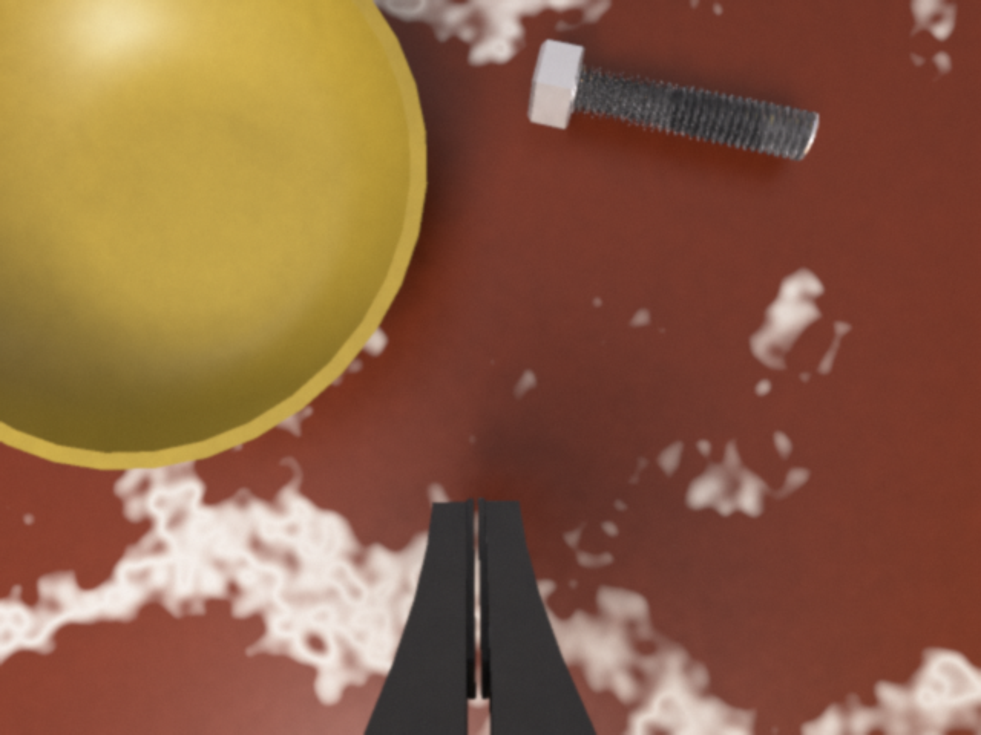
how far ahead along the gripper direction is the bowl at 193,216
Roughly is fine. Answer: 56 millimetres
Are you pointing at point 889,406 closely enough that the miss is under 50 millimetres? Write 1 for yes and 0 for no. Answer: 0
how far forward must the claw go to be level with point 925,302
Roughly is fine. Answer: 33 millimetres
